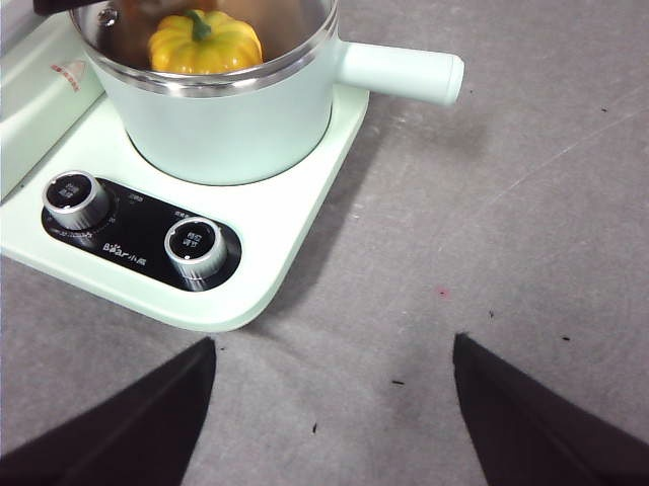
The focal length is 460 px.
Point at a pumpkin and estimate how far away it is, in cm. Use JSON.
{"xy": [205, 43], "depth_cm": 31.1}
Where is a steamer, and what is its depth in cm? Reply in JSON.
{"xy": [234, 122], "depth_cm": 26.5}
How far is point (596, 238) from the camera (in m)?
0.37
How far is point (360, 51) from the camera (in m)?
0.29
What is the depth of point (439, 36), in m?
0.49
